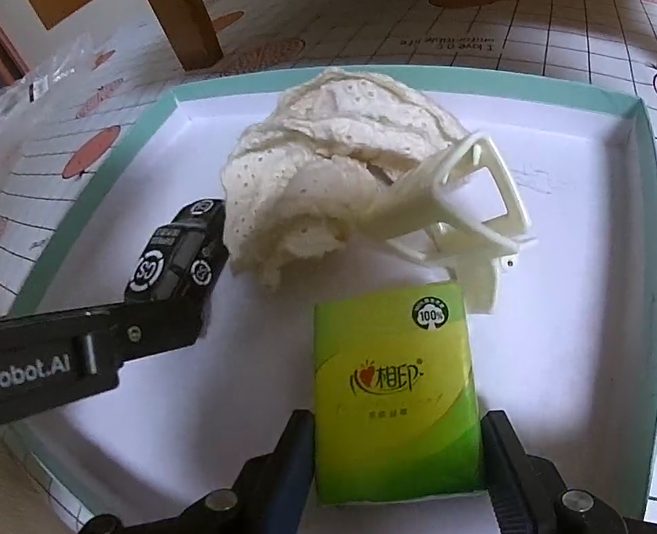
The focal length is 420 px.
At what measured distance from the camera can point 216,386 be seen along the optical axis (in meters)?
0.160

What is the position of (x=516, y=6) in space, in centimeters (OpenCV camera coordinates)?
(14.6, -22.6, 28.1)

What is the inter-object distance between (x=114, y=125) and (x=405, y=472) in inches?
15.68

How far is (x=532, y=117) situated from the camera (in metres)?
0.181

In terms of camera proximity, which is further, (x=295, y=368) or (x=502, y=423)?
(x=295, y=368)

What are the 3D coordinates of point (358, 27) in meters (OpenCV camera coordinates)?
(0.018, -0.202, 0.314)

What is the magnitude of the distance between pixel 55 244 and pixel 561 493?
27.5cm

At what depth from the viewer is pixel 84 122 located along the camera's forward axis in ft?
1.339

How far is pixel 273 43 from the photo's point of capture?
0.341 metres

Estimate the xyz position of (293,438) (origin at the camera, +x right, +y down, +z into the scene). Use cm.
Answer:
(-1.0, 4.2, 10.0)

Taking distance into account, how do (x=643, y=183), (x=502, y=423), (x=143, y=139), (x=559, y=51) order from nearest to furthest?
1. (x=502, y=423)
2. (x=643, y=183)
3. (x=559, y=51)
4. (x=143, y=139)

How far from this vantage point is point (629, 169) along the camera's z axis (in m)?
0.153

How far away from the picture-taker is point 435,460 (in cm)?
9.8

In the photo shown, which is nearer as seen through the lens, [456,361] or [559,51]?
[456,361]

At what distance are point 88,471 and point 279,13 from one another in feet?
1.431

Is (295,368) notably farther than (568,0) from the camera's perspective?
No

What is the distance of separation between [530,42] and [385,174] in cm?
19.6

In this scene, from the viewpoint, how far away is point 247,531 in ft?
0.223

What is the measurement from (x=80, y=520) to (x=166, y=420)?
0.241ft

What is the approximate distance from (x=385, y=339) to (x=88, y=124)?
438mm

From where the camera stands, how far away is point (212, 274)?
18.5cm

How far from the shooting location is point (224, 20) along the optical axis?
0.443 metres

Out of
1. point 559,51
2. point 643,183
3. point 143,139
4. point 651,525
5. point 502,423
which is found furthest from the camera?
point 143,139
